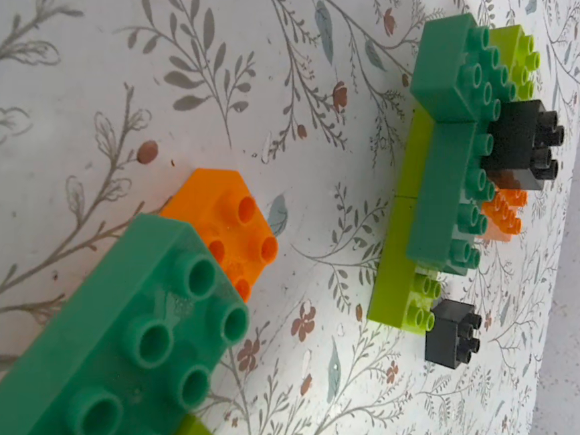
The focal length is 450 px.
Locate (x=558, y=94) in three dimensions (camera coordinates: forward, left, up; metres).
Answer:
(0.515, -0.270, 0.118)

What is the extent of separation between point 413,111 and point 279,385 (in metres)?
0.146

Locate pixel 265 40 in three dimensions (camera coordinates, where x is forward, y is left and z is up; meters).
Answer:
(0.156, 0.010, 0.057)

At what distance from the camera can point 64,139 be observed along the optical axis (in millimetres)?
104

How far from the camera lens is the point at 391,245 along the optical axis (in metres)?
0.237

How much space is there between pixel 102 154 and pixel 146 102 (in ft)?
0.064

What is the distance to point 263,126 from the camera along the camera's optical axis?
15.9cm

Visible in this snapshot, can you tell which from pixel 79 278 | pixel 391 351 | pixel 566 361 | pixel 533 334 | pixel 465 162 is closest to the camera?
pixel 79 278

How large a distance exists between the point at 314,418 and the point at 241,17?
6.28 inches

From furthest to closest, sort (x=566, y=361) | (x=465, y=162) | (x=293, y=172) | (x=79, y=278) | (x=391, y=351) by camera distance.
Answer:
(x=566, y=361) → (x=391, y=351) → (x=465, y=162) → (x=293, y=172) → (x=79, y=278)

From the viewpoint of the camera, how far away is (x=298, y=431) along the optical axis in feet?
0.640

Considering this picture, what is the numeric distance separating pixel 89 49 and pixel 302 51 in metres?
0.085

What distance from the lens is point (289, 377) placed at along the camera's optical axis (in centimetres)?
18.5

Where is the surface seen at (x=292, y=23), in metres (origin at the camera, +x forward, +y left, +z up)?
(0.166, 0.001, 0.065)

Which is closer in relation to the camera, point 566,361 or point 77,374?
point 77,374

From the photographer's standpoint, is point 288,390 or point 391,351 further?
point 391,351

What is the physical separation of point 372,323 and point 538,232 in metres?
0.356

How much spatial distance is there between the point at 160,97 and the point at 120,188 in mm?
27

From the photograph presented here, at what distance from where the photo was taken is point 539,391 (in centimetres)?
68.1

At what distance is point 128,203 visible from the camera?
119mm

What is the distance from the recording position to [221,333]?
0.325 ft

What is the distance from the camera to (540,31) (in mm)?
432

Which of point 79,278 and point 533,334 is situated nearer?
point 79,278
